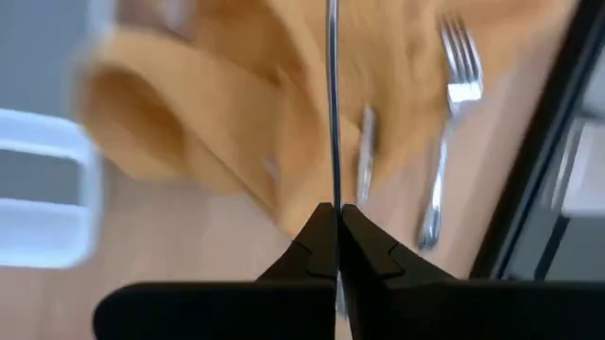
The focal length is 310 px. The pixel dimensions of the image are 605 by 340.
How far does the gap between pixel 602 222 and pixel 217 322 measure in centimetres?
40.6

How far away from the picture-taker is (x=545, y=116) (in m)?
0.27

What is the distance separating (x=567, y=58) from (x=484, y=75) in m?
0.10

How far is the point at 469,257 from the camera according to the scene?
0.28 metres

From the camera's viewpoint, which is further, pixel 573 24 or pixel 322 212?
pixel 573 24

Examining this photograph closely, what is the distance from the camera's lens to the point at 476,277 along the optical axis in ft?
0.92

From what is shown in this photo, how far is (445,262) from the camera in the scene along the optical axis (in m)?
0.28

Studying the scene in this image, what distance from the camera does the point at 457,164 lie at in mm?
259

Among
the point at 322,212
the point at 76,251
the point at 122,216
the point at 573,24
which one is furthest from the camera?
the point at 573,24

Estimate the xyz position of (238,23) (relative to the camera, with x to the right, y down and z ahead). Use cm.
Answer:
(-3.6, -8.9, 18.5)

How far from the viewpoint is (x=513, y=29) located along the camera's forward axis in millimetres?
221

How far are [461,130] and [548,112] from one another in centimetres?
8.6

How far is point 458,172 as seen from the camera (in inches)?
10.29

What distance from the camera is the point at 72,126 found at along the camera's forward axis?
0.632ft

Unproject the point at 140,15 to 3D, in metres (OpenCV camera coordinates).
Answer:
(-0.099, -0.097, 0.191)

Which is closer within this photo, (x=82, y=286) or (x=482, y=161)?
(x=82, y=286)

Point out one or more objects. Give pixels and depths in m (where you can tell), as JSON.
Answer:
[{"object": "fork", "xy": [444, 142], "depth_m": 0.250}, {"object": "yellow cloth", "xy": [237, 113]}]
